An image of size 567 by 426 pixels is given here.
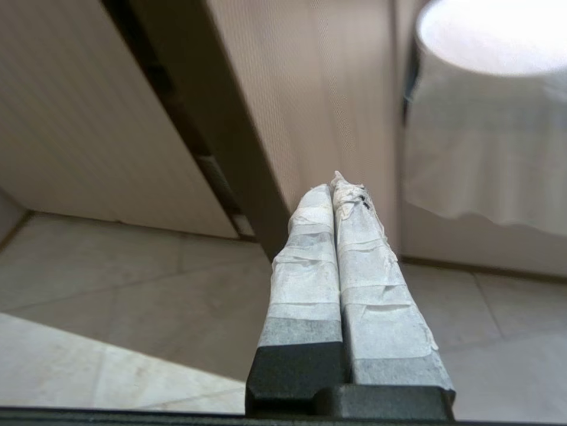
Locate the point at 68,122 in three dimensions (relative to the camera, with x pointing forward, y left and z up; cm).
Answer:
(84.0, 46.4, 19.5)

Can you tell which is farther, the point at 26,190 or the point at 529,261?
the point at 26,190

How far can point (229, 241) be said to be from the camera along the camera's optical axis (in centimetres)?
110.3

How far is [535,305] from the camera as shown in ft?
2.53

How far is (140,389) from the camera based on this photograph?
2.903ft

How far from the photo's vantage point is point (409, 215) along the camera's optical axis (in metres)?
0.74

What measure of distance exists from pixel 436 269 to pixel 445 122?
43.3cm

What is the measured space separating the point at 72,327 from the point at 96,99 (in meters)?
0.65

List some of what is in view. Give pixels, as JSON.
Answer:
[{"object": "open door", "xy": [328, 88]}]

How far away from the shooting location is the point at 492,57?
523mm

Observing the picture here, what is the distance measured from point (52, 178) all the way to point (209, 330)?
620 millimetres

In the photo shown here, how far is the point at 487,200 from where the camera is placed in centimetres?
64.1

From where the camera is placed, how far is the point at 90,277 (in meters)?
1.15

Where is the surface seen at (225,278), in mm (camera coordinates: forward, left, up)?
(1023, 152, -174)

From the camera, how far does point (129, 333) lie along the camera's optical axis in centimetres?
99.1

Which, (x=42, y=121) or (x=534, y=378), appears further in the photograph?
(x=42, y=121)

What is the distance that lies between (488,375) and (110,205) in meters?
1.04

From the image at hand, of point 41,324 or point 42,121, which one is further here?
point 41,324
